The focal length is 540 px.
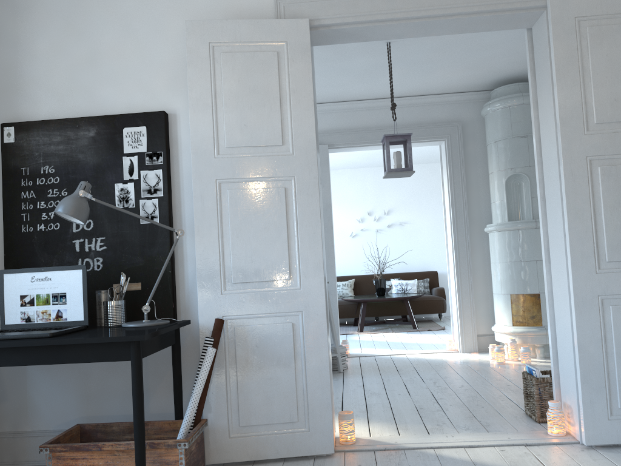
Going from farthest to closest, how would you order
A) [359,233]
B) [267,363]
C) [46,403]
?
[359,233] → [46,403] → [267,363]

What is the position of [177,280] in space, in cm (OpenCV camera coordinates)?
(-73, 21, 298)

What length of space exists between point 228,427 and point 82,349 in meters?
0.89

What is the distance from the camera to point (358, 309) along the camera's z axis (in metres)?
8.88

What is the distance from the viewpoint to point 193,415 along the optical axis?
2.51 m

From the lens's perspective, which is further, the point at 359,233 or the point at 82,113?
the point at 359,233

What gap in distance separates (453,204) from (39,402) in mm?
4385

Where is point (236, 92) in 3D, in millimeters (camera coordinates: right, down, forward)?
(-396, -801, 2866)

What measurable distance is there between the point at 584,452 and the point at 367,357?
324 cm

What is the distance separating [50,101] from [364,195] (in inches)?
288

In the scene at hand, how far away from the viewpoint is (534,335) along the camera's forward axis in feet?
16.9

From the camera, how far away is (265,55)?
9.48ft

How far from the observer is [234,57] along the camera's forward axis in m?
2.87

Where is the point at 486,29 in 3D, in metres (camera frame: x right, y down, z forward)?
(1.02, -1.24, 3.11)

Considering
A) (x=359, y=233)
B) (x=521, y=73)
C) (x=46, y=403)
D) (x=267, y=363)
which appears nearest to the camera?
(x=267, y=363)

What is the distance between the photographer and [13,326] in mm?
2631

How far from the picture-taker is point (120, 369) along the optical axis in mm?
2979

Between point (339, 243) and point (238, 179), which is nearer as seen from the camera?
point (238, 179)

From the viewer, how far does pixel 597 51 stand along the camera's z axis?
280cm

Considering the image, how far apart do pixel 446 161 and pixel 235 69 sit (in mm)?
3583

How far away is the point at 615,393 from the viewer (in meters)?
2.72

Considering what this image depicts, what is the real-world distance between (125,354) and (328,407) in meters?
1.11
